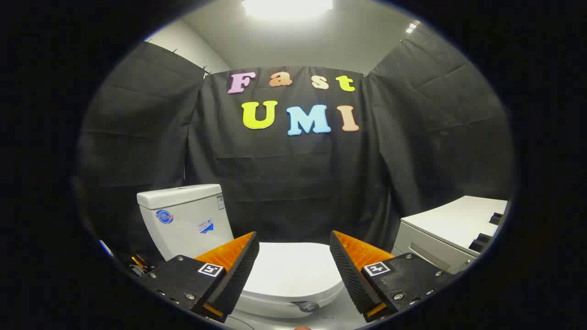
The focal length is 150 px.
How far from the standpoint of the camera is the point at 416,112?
74.4cm

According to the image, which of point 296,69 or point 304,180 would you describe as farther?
point 296,69

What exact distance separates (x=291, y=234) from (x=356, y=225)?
0.580m

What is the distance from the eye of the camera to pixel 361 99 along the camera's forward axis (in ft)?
4.387

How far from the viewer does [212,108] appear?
3.593 feet

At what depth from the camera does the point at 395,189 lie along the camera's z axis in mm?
889

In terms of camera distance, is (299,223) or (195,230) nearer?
(195,230)

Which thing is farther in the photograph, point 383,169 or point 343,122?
point 343,122

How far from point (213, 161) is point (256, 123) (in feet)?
1.688

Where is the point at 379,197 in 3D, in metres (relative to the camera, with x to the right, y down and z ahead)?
(0.677, 0.250, 1.098)

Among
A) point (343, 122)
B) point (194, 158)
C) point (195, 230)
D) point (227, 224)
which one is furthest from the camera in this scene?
point (343, 122)

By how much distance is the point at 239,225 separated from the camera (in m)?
1.076

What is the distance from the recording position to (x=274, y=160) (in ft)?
3.854

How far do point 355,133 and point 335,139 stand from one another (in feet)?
0.711

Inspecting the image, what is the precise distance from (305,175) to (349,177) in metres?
0.383

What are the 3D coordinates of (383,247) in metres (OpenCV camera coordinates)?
(0.640, 0.659, 0.849)

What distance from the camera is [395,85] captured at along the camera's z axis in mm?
892

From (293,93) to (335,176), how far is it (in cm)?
99.6

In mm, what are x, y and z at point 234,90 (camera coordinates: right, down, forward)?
(-637, -920, 1193)

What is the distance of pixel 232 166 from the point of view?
1109 millimetres

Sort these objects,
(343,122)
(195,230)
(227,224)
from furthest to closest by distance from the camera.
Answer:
(343,122), (227,224), (195,230)

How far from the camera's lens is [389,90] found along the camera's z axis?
98.4 centimetres

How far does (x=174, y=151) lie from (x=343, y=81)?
73.24 inches
